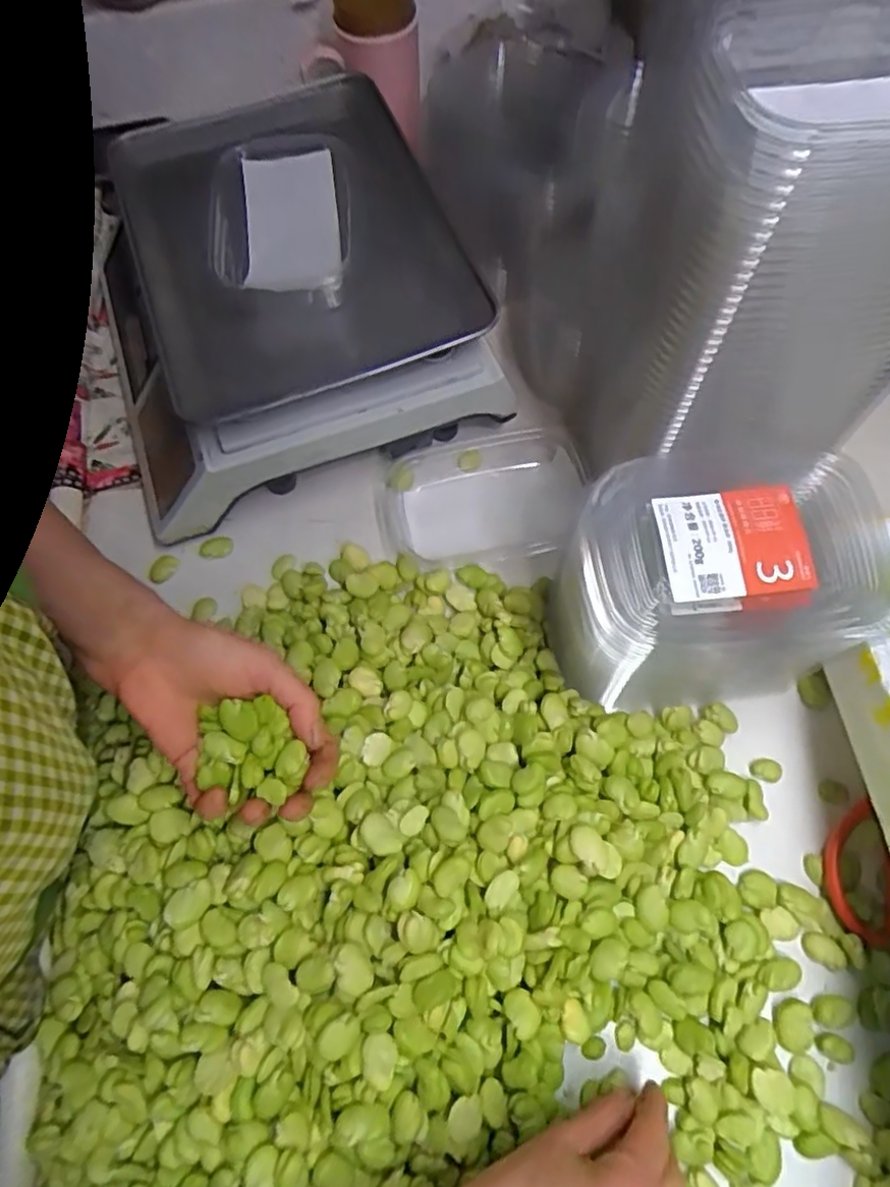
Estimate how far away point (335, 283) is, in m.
0.471
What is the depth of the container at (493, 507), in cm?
54.4
